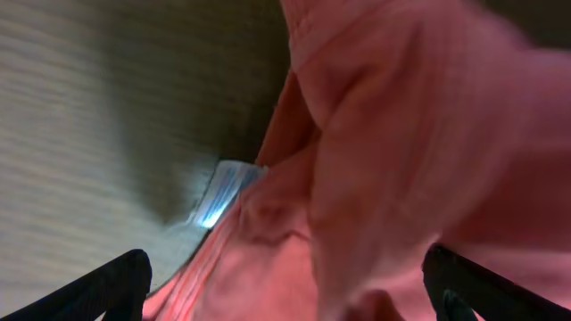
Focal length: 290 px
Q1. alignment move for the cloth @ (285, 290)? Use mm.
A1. right 0 / down 21

